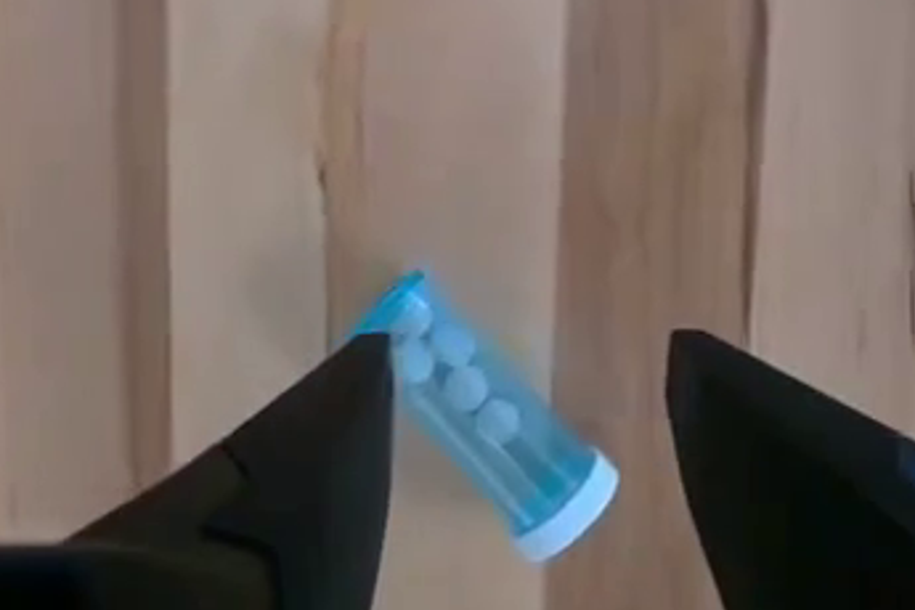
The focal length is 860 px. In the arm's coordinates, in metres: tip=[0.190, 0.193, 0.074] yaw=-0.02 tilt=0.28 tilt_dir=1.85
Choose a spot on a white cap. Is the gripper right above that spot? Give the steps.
White cap: at (579, 513)
Where the gripper would land: (543, 265)
Error right in the image ≈ 0.008 m
Error up in the image ≈ -0.050 m
Image right, in the arm's axes = (cos(yaw), sin(yaw)) = (cos(-0.02), sin(-0.02)) = (1.000, -0.020)
Image up, in the arm's axes = (-sin(yaw), cos(yaw)) = (0.020, 1.000)
Move = error right × image right + error up × image up = 0.008 × (1.000, -0.020) + (-0.050) × (0.020, 1.000) = (0.007, -0.050) m
Goal = tip + move = (0.190, 0.193) + (0.007, -0.050) = (0.197, 0.143) m
Length of the move = √(0.007² + (-0.050)²) = 0.050 m
Lined up (within 0.02 m)? 0.050 ≥ 0.02, so no
